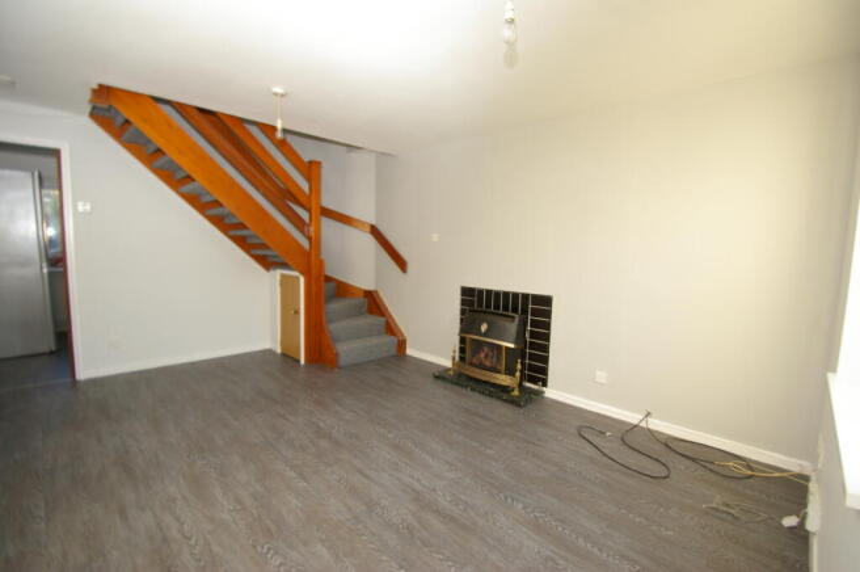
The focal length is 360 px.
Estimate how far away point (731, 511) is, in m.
1.658
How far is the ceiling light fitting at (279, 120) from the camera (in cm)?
251.9
